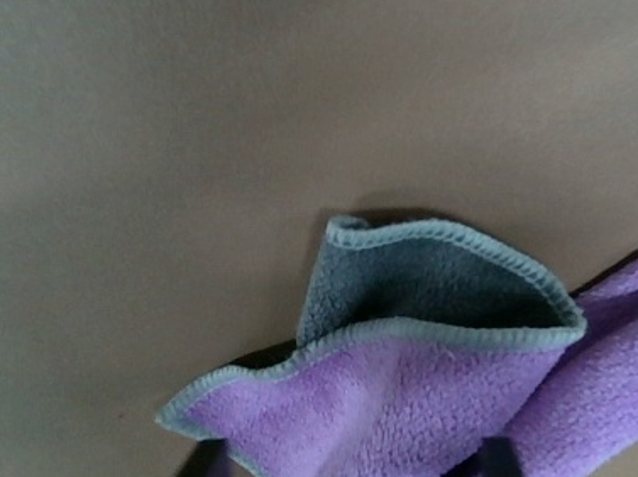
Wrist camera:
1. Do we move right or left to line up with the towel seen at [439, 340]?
Right.
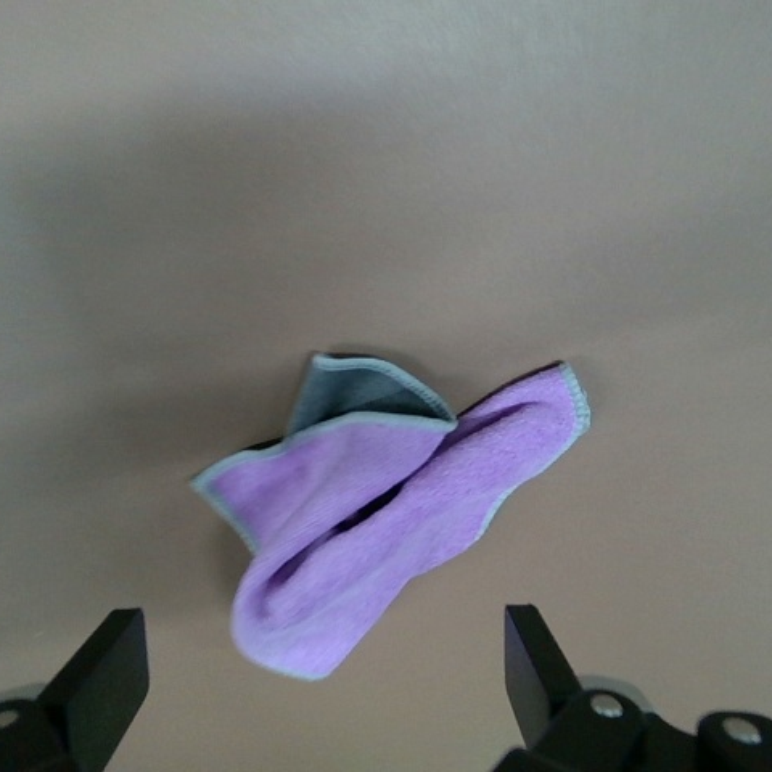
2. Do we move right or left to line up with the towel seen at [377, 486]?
Right.
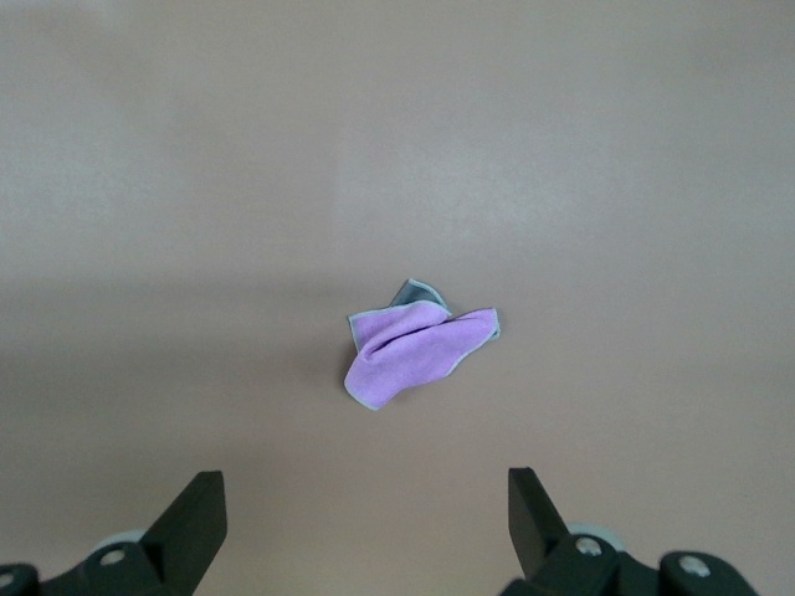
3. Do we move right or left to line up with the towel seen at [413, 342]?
Right.
